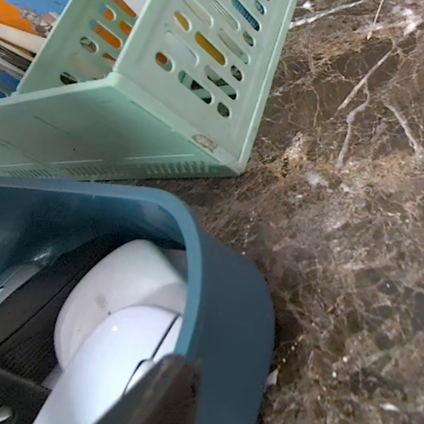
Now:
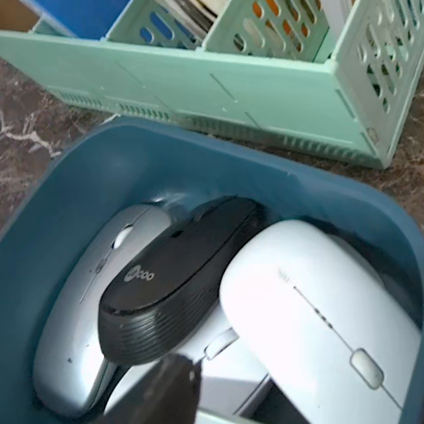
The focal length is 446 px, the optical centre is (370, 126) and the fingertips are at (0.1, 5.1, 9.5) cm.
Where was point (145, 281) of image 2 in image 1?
out of view
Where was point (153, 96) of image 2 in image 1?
[21, 154]
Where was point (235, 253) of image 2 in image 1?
[71, 290]
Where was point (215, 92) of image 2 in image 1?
[55, 135]
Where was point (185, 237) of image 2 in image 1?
[29, 286]
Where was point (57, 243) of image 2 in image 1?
out of view
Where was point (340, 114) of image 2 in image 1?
[158, 126]
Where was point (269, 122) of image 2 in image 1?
[119, 153]
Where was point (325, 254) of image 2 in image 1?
[145, 270]
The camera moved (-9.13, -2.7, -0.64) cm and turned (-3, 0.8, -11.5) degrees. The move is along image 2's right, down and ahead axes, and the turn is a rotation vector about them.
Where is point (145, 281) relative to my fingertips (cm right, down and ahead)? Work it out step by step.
In image 1: out of view, so can't triangulate
Depth ≈ 21.5 cm
Right of the camera ≈ -10.9 cm
Down from the camera ≈ 7.0 cm
Offset = (right, down, depth) − fingertips = (-10.9, 7.0, 21.5) − (0.1, 5.1, 9.5) = (-11.0, 1.9, 12.0) cm
Between the fingers? no
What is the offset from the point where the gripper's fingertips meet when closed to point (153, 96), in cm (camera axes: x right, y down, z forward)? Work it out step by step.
In image 1: (21, 154)
Lens distortion: small
With the camera's turn undone = (21, 154) rotated by (3, -0.8, 11.5) degrees = (14, 59)
Parallax in x = 14 − 153 = -139 px
Pixels from centre = 14 − 370 = -356 px
Depth = (focal length × move right − pixels from centre × move ahead) ÷ parallax = (446 × (-9.13) − (-356) × (-0.64)) ÷ (-139) = (-4071.98 − 227.84) ÷ (-139) = -4299.82 ÷ (-139) = 30.9 cm
Right of the camera ≈ -15.1 cm
Down from the camera ≈ -1.9 cm
Offset = (right, down, depth) − fingertips = (-15.1, -1.9, 30.9) − (0.1, 5.1, 9.5) = (-15.2, -7.0, 21.4) cm
Between the fingers? no
